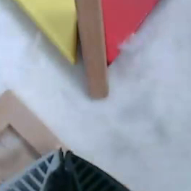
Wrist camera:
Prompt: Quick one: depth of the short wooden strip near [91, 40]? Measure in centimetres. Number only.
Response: 11.5

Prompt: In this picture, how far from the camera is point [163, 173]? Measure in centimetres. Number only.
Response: 13.0

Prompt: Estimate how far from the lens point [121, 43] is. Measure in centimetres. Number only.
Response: 12.5

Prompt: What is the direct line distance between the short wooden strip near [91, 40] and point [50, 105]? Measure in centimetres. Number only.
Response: 3.1

